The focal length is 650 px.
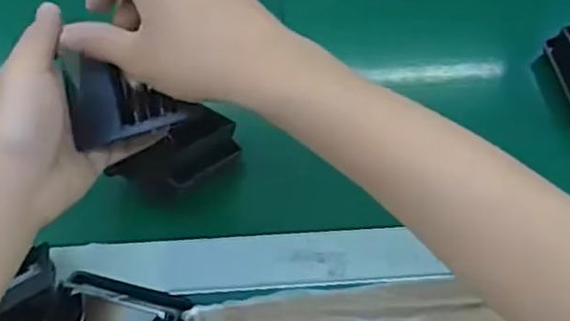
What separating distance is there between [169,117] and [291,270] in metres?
0.15

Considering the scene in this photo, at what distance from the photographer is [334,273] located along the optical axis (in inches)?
19.41

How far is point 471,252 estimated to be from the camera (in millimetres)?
339

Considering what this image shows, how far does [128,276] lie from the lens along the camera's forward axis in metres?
0.49

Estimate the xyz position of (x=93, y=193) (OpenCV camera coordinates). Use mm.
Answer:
(-157, 25, 554)

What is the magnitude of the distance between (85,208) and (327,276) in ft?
0.68

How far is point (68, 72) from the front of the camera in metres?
0.43

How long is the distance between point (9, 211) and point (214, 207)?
0.22m

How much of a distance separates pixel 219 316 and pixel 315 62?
0.599 feet

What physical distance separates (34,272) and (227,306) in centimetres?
15.3

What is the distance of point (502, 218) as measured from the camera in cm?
32.8

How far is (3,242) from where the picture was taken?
1.201ft

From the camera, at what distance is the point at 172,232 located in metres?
0.56

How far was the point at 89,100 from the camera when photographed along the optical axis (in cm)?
42.8

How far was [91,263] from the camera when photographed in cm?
49.7

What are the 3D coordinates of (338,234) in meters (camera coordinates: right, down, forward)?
(0.043, 0.056, 0.505)

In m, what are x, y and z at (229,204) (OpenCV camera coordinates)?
(-0.046, 0.036, 0.569)
